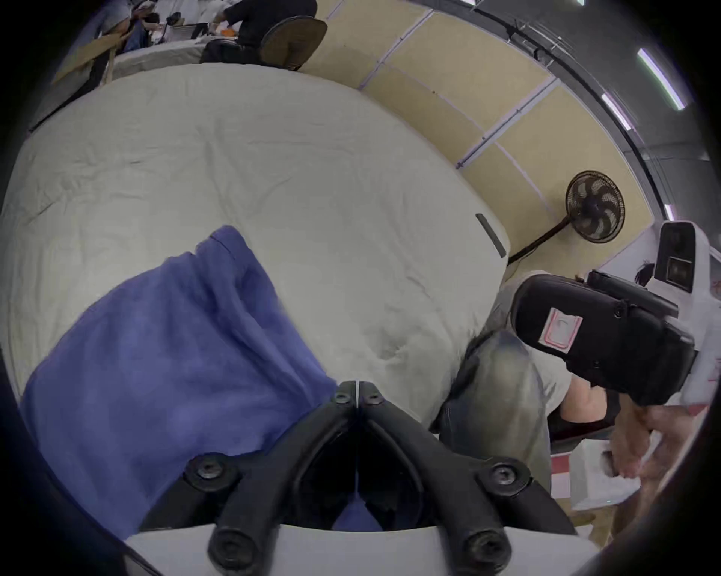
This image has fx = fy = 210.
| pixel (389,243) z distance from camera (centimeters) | 27.0 |
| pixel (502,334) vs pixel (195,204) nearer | pixel (195,204) |
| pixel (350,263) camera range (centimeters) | 22.0 |
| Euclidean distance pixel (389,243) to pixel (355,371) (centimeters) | 16.8 |
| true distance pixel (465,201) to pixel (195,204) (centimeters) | 67.9 |
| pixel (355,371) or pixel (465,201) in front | pixel (355,371) |
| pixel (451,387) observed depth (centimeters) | 22.7 |
